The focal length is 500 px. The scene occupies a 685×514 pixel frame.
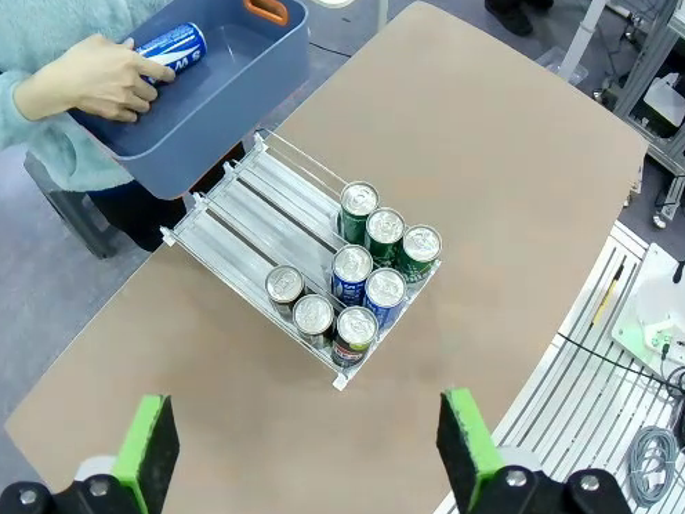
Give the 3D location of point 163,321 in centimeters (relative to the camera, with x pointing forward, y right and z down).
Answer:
(74.0, -27.9, 10.2)

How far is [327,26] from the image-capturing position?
2.182 metres

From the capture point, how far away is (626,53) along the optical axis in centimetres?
218.3

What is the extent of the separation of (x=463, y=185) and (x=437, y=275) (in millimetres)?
171

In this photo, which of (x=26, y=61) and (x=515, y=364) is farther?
(x=515, y=364)

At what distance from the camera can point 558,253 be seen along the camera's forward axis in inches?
31.15

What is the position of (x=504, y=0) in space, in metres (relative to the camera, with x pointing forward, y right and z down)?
(2.096, 0.802, -1.225)

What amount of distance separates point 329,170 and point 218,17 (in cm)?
31.6

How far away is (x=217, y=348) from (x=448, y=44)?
74.2cm

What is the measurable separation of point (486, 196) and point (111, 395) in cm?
69.6

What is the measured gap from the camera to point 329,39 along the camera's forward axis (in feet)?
7.069

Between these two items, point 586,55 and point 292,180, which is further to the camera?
point 586,55

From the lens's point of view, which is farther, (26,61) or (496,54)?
(496,54)

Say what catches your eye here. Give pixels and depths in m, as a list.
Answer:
- dispenser (263, 207): 0.806 m
- table (526, 118): 0.889 m
- blue can (173, 46): 0.575 m

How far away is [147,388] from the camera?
701mm

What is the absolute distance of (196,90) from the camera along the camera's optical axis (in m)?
0.627

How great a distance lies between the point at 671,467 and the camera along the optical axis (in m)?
0.750

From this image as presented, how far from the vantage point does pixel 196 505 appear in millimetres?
640
